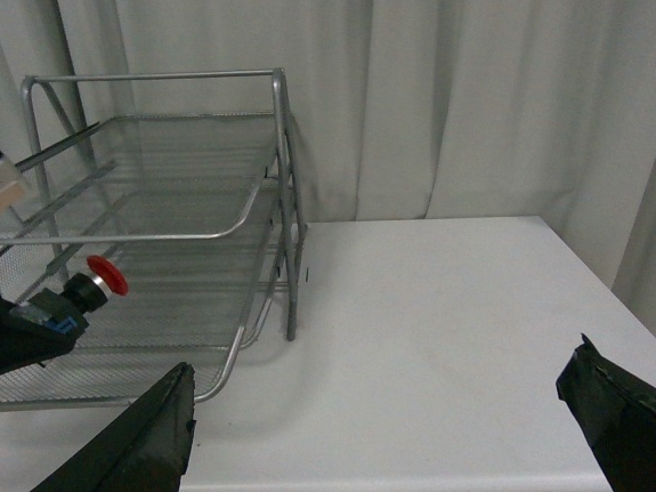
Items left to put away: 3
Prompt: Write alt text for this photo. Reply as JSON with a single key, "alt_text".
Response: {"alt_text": "A two-tier metal mesh rack on a white table in front of pale curtains, with dark gripper parts at the edges of the view."}

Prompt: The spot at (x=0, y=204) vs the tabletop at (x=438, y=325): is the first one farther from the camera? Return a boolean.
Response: false

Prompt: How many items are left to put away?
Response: There are 3 items left to put away.

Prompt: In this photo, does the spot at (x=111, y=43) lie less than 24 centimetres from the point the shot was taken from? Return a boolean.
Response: false

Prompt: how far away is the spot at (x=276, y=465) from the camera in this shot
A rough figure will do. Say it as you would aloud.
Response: thirty-seven centimetres

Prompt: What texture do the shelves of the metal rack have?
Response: Fine wire mesh

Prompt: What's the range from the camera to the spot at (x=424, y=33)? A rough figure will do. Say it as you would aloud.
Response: fifty-nine centimetres

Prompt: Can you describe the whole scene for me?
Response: A silver metal rack with mesh shelves stands on the left side of a white table, and the right side of the table is mostly clear. Pale curtains hang behind it. Dark gripper fingers show at the bottom edges, and a dark device with a red round part reaches in from the left.

